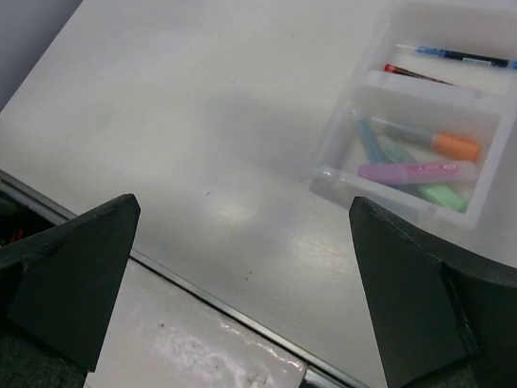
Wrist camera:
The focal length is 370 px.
Prompt: How much approach distance remains between the fingertips and the mint-green highlighter at x=439, y=193? I need it in cm.
Response: That'd be 13.2 centimetres.

Prompt: Should the TCP slide left or right to align with the pink tube at x=436, y=171?
Response: For the pink tube at x=436, y=171, it's right.

Prompt: Which way is the mint-green highlighter at x=439, y=193 from the fingertips, left or right, and how far? I need it in cm.
Response: About 18.9 centimetres right, I think.

